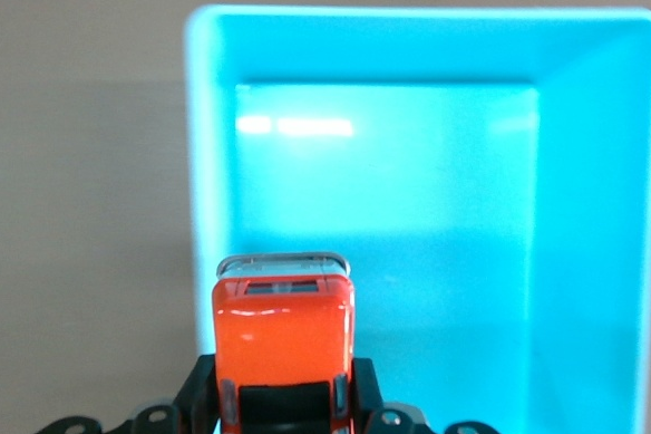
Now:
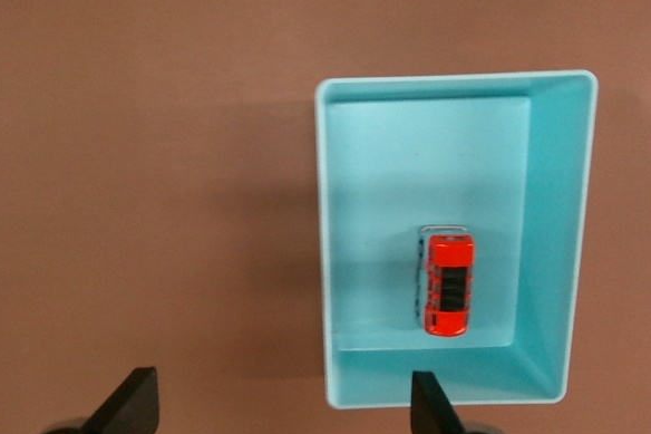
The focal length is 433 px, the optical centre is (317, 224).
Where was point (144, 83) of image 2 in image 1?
out of view
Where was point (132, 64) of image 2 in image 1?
out of view
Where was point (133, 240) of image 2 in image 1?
out of view
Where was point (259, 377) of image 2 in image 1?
out of view
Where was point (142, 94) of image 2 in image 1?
out of view
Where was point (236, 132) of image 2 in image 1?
[84, 127]
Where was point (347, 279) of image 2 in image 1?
hidden
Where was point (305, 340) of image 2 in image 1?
out of view
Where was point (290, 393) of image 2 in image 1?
out of view
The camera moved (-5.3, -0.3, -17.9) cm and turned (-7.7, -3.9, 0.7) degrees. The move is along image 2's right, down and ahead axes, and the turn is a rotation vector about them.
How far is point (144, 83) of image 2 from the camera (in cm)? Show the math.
Same point in image 1: out of view, so can't triangulate
Estimated depth ≈ 46.3 cm
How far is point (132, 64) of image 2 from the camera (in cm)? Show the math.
Same point in image 1: out of view, so can't triangulate
Estimated depth ≈ 45.9 cm
